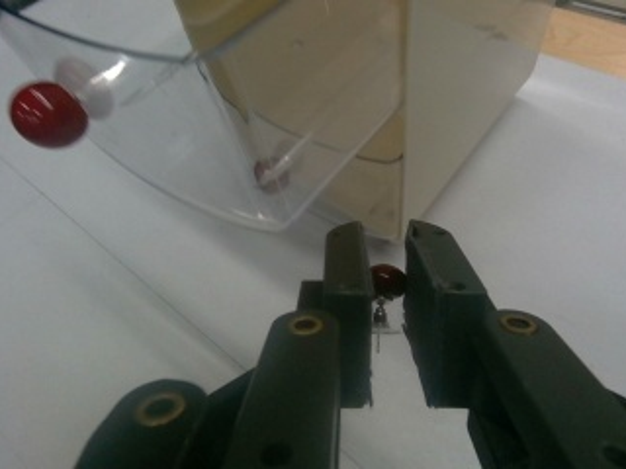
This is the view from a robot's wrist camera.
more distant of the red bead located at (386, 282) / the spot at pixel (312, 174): The spot at pixel (312, 174).
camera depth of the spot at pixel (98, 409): 21.2 cm.
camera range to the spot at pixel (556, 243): 21.9 cm.
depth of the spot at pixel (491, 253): 22.2 cm.
